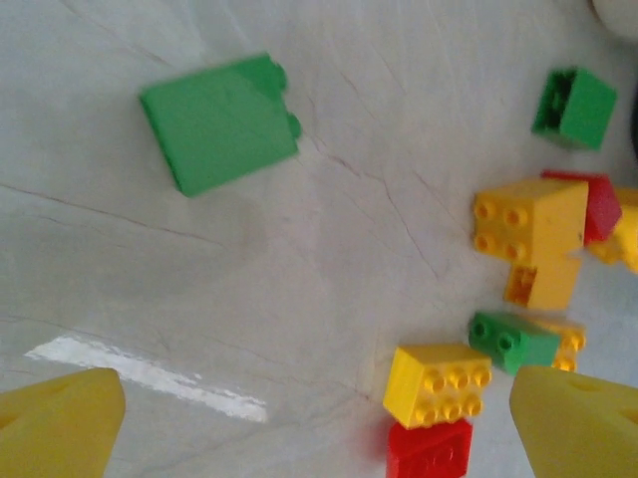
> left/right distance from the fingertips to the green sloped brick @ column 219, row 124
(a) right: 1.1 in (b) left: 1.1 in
b
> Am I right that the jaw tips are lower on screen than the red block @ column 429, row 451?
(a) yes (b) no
b
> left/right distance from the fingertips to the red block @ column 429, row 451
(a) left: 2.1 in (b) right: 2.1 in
b
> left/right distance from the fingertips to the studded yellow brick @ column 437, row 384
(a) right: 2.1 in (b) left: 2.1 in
a
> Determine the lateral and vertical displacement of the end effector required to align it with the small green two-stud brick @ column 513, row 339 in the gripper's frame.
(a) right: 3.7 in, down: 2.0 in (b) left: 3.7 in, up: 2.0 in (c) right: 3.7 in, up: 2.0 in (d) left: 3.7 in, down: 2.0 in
a
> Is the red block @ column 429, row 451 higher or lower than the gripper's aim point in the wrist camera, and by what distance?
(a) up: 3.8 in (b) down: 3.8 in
b
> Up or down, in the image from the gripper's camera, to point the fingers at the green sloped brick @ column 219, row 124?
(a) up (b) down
a
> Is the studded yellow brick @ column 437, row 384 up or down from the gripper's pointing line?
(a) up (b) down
b
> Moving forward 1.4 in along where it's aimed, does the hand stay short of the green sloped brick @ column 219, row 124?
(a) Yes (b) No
a
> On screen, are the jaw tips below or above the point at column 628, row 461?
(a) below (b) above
b
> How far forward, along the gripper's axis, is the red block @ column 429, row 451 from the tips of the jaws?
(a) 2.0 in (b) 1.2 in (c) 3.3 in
a
